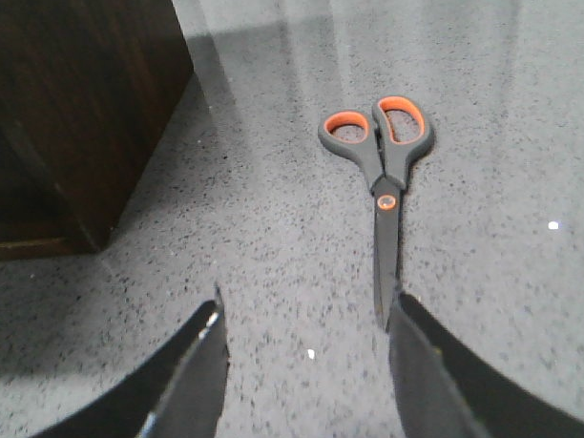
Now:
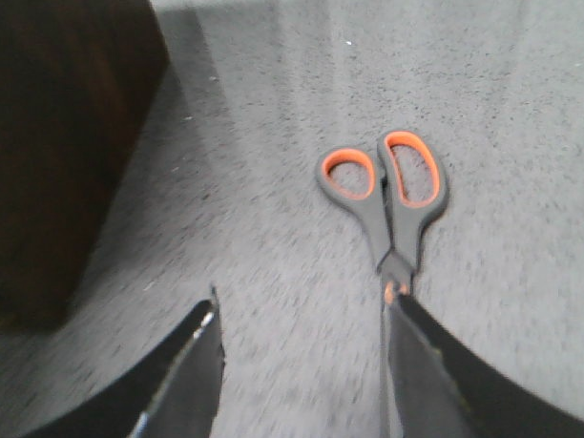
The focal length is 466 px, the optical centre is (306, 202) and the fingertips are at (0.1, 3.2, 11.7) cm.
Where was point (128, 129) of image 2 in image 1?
[159, 112]
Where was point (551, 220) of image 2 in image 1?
[524, 150]
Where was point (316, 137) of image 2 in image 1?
[319, 111]
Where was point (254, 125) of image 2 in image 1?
[266, 107]
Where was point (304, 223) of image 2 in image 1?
[310, 168]
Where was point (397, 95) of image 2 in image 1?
[390, 77]
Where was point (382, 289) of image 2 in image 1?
[376, 201]
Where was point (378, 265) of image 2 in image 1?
[372, 187]
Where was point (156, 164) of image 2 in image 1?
[182, 139]
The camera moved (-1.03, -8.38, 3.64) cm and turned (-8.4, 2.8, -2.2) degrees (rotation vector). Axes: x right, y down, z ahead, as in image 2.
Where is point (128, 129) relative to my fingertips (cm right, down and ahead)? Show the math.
Match in image 1: (159, 112)
Lens distortion: small
Corrected for the turn = (159, 112) rotated by (8.4, -2.8, 2.2) degrees = (132, 30)
Disparity in y = 30 - 129 = -99 px
Pixels from centre = 30 - 202 = -172 px
Depth = (focal length × move down - pixels from centre × move ahead) / disparity = (466 × (-8.38) - (-172) × 3.64) / (-99) = (-3905.08 - (-626.08)) / (-99) = -3279 / (-99) = 33.1 cm
Right of the camera = (x - centre x) × depth / focal length = (128 - 306) × 33.1 / 466 = -12.6 cm
Down from the camera = (y - centre y) × depth / focal length = (129 - 202) × 33.1 / 466 = -5.2 cm
From the fingertips = (right, down, depth) - fingertips = (-12.6, -5.2, 33.1) - (0.1, 3.2, 11.7) = (-12.7, -8.4, 21.4) cm
Is that point where the fingertips would close? no
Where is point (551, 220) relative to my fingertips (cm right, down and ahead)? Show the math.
Match in image 1: (524, 150)
Lens distortion: small
Corrected for the turn = (524, 150) rotated by (8.4, -2.8, 2.2) degrees = (505, 89)
Disparity in y = 89 - 220 = -131 px
Pixels from centre = 89 - 202 = -113 px
Depth = (focal length × move down - pixels from centre × move ahead) / disparity = (466 × (-8.38) - (-113) × 3.64) / (-131) = (-3905.08 - (-411.32)) / (-131) = -3493.76 / (-131) = 26.7 cm
Right of the camera = (x - centre x) × depth / focal length = (551 - 306) × 26.7 / 466 = 14.0 cm
Down from the camera = (y - centre y) × depth / focal length = (220 - 202) × 26.7 / 466 = 1.0 cm
From the fingertips = (right, down, depth) - fingertips = (14.0, 1.0, 26.7) - (0.1, 3.2, 11.7) = (13.9, -2.2, 15.0) cm
Is that point where the fingertips would close? no
